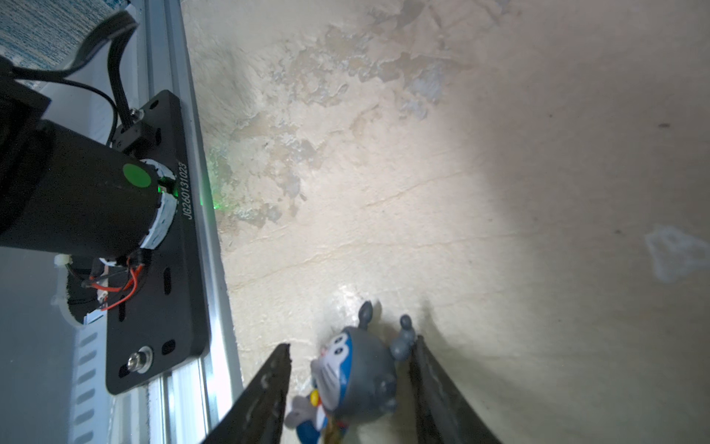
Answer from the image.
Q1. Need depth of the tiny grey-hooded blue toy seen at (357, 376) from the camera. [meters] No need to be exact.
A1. 0.08 meters

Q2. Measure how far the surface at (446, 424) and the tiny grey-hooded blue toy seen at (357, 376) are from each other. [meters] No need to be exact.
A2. 0.03 meters

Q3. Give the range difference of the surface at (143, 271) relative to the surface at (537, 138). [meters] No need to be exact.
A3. 0.05 meters

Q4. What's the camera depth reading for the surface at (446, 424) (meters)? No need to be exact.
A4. 0.06 meters

